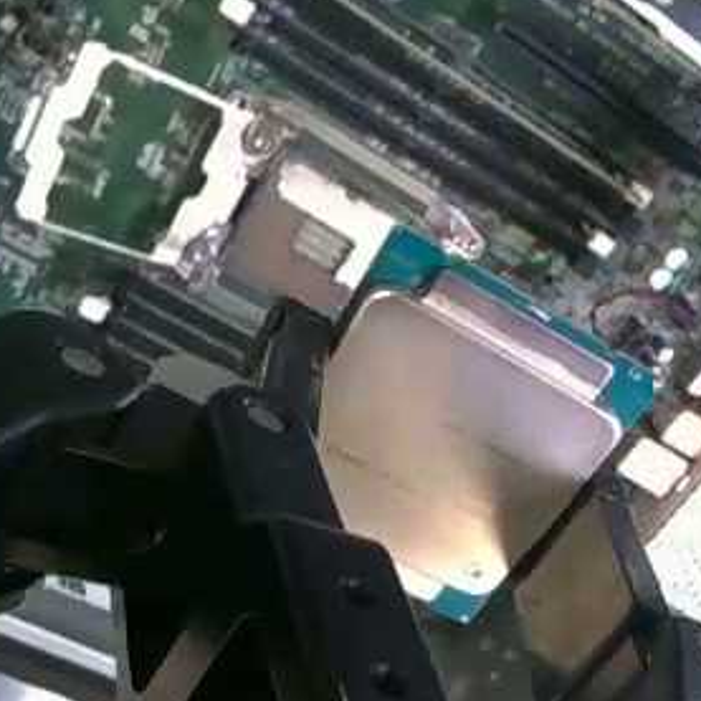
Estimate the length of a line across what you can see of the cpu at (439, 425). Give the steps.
True size: about 4.0 cm
Opposite edges: (331, 355), (565, 506)
Size in pixels = sqrt((565 - 331)^2 + (506 - 355)^2) = 278 px
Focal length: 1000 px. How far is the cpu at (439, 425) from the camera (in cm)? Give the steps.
Depth = focal length * true size / size in pixels = 1000 * 4.0 / 278 = 14.4 cm
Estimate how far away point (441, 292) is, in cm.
13.1
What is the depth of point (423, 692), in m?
0.08
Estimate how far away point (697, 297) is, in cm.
37.8
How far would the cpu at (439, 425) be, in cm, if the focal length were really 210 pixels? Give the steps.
Depth = focal length * true size / size in pixels = 210 * 4.0 / 278 = 3.0 cm
